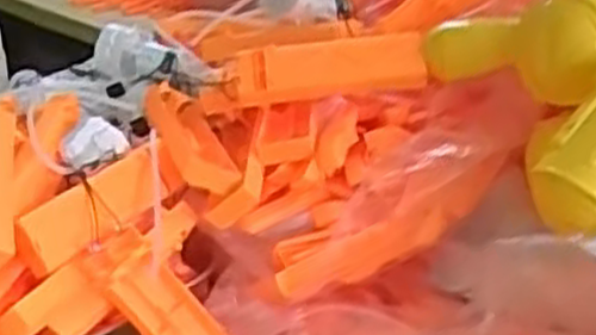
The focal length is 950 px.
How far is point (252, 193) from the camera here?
53.1 cm

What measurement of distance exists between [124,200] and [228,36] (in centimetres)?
17.1

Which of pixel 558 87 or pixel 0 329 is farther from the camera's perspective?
pixel 558 87

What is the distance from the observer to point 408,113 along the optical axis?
1.884 ft

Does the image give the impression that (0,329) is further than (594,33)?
No

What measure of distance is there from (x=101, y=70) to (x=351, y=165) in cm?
20.2

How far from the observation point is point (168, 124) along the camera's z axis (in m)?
0.601

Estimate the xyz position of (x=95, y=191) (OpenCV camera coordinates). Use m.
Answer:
(-0.110, 0.013, 0.510)

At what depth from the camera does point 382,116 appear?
1.923ft

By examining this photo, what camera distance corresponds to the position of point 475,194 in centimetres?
52.9

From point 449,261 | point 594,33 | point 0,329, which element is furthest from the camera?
point 449,261

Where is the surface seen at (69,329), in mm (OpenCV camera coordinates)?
(-118, 84, 484)

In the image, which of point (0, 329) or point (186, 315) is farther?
point (186, 315)

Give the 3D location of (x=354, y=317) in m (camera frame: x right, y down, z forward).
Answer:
(0.031, 0.083, 0.528)

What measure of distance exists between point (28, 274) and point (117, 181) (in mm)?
79

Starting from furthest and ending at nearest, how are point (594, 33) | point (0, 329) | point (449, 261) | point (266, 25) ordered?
point (266, 25) → point (449, 261) → point (594, 33) → point (0, 329)

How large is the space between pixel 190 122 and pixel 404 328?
19.2 centimetres

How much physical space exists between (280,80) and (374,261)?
124mm

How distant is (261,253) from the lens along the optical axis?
1.828 ft

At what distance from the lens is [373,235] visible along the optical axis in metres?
0.513

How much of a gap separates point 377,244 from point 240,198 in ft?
0.262

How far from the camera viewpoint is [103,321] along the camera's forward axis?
1.633 ft

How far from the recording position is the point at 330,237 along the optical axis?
52.2cm
